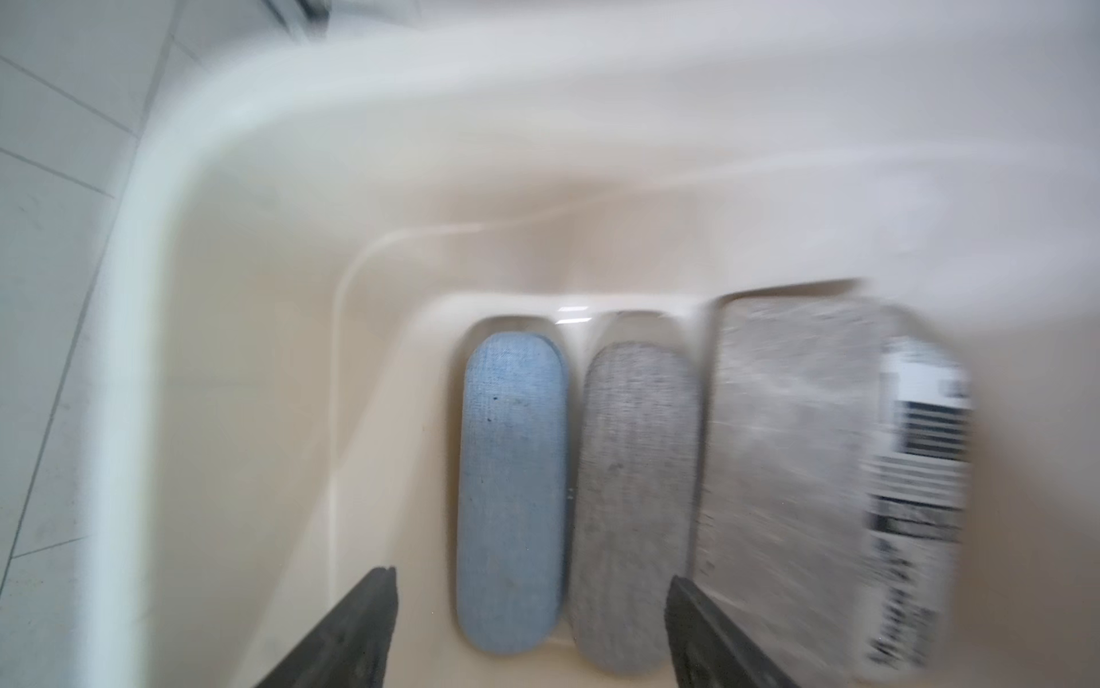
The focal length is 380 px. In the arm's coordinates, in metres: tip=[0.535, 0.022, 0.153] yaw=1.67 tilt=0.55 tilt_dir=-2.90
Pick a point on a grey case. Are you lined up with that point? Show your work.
Grey case: at (633, 501)
Going straight down, the gripper lands at: (553, 479)
Gap right in the picture: about 0.041 m
Gap up in the picture: about -0.009 m
Picture right, in the arm's axes = (cos(yaw), sin(yaw)) = (cos(1.67), sin(1.67)) = (-0.099, 0.995)
Picture up, in the arm's axes = (-sin(yaw), cos(yaw)) = (-0.995, -0.099)
Move = gap right * picture right + gap up * picture up = 0.041 * (-0.099, 0.995) + (-0.009) * (-0.995, -0.099) = (0.005, 0.042) m
Goal = tip + move = (0.535, 0.022) + (0.005, 0.042) = (0.540, 0.064) m
Distance to move = sqrt(0.005^2 + 0.042^2) = 0.042 m
Lined up (within 0.02 m)? 0.042 >= 0.02, so no
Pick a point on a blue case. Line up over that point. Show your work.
Blue case: at (511, 494)
Going straight down, the gripper lands at: (553, 479)
Gap right in the picture: about -0.021 m
Gap up in the picture: about -0.007 m
Picture right, in the arm's axes = (cos(yaw), sin(yaw)) = (cos(1.67), sin(1.67)) = (-0.099, 0.995)
Picture up, in the arm's axes = (-sin(yaw), cos(yaw)) = (-0.995, -0.099)
Move = gap right * picture right + gap up * picture up = -0.021 * (-0.099, 0.995) + (-0.007) * (-0.995, -0.099) = (0.009, -0.020) m
Goal = tip + move = (0.535, 0.022) + (0.009, -0.020) = (0.544, 0.002) m
Distance to move = sqrt(0.009^2 + (-0.020)^2) = 0.022 m
Lined up before the move (within 0.02 m)? 0.022 >= 0.02, so no
